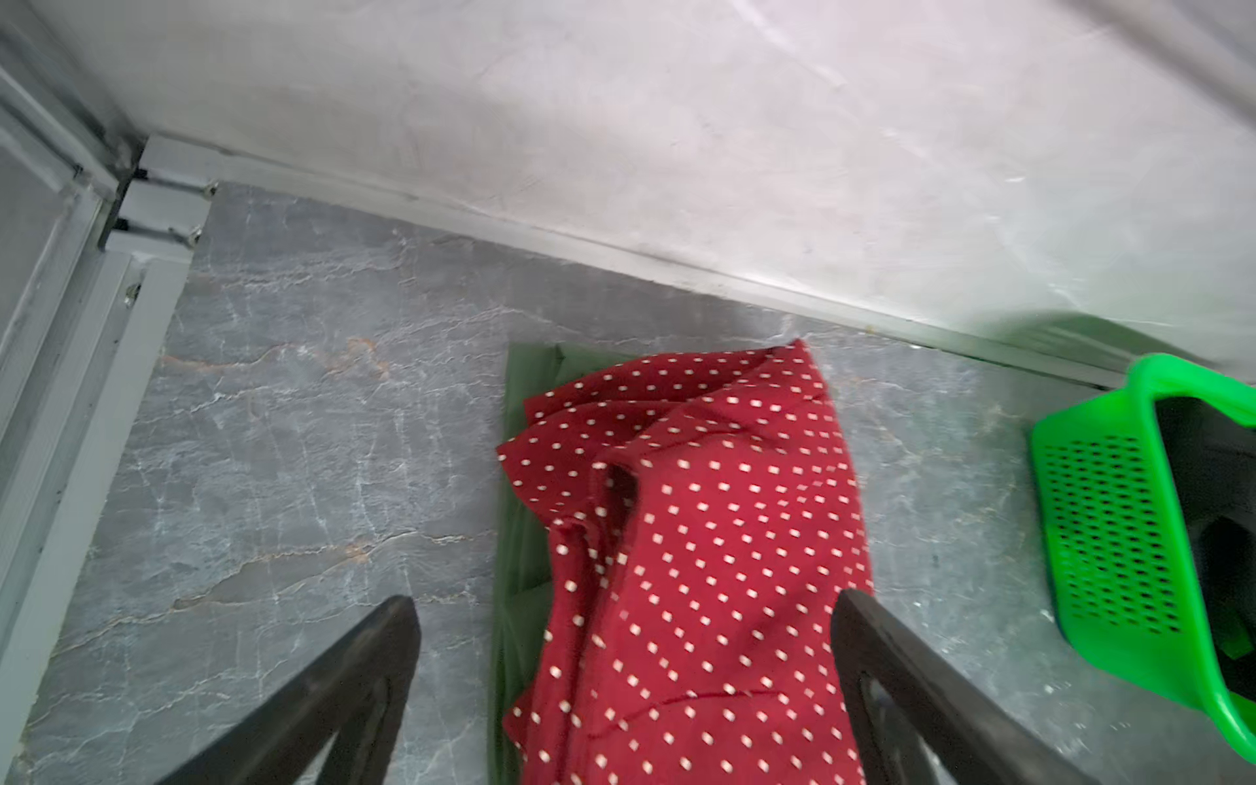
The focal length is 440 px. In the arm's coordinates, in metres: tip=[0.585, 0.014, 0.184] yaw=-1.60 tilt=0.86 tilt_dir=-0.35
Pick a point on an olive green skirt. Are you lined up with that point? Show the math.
Olive green skirt: at (523, 578)
Going straight down, the gripper lands at: (556, 587)
Gap right in the image: about -0.002 m
Gap up in the image: about -0.003 m
Image right, in the arm's axes = (cos(yaw), sin(yaw)) = (cos(-1.60), sin(-1.60)) = (-0.029, -1.000)
Image up, in the arm's axes = (-sin(yaw), cos(yaw)) = (1.000, -0.029)
Move = gap right * image right + gap up * image up = -0.002 * (-0.029, -1.000) + (-0.003) * (1.000, -0.029) = (-0.003, 0.002) m
Goal = tip + move = (0.585, 0.014) + (-0.003, 0.002) = (0.582, 0.016) m
Distance to move = sqrt((-0.003)^2 + 0.002^2) = 0.004 m
Lined up (within 0.02 m)? 0.004 < 0.02, so yes
